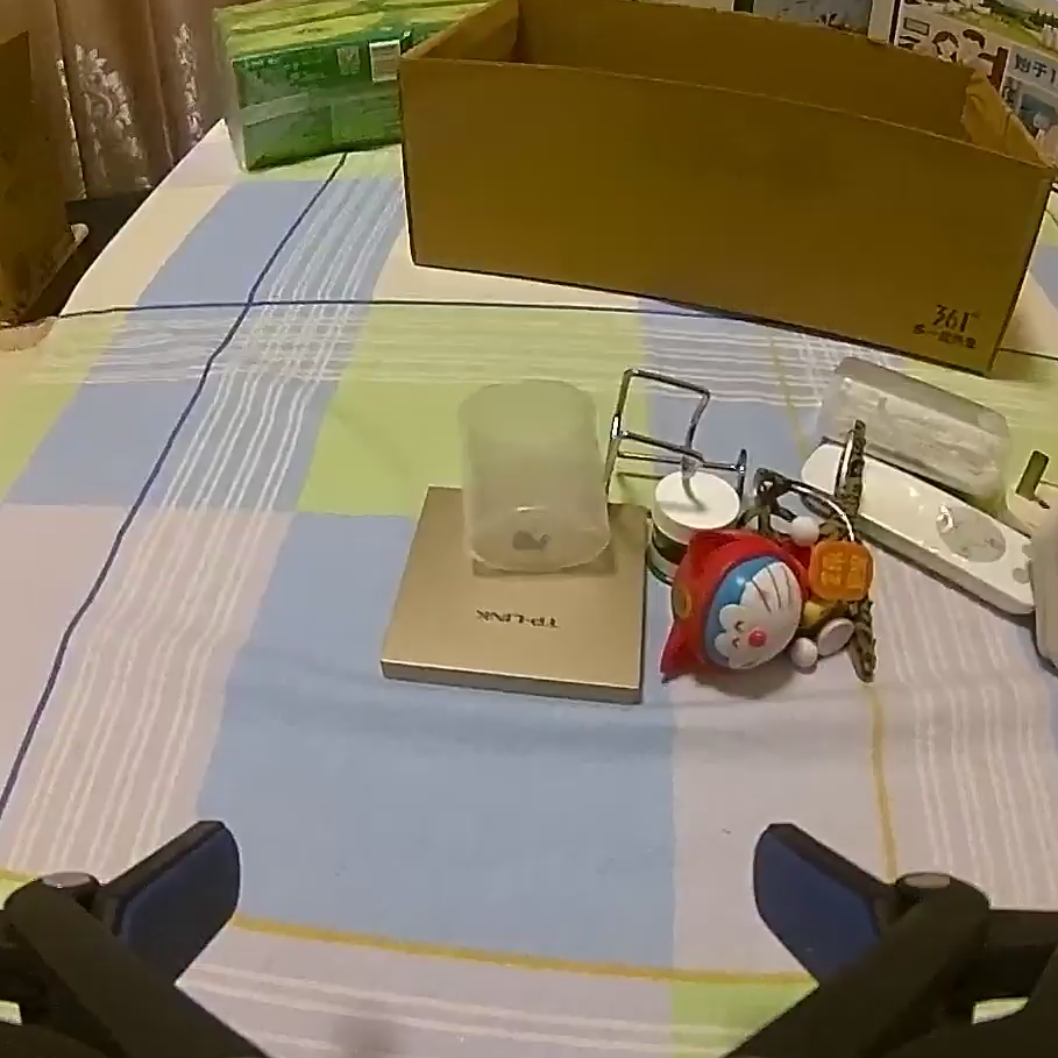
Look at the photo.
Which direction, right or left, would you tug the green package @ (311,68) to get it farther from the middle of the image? left
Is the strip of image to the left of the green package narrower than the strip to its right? yes
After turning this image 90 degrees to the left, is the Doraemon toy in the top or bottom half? top
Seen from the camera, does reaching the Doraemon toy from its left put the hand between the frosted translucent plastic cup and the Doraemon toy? yes
